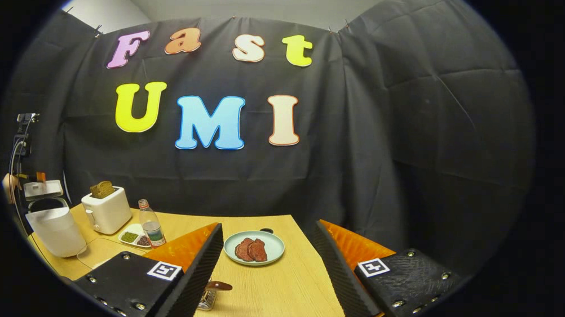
<question>i need the depth for point <362, 127></question>
<answer>around 82.1 cm</answer>
<question>What's the distance from my viewpoint to point <317, 99>?</question>
<answer>around 97.9 cm</answer>
<question>Guess how far point <110, 156> is from the lens.</question>
<answer>around 68.3 cm</answer>
<question>i need the depth for point <312, 21></question>
<answer>around 99.1 cm</answer>
<question>Is point <263, 159> less than 72 cm away from where the picture was taken? Yes or no?</question>
<answer>no</answer>
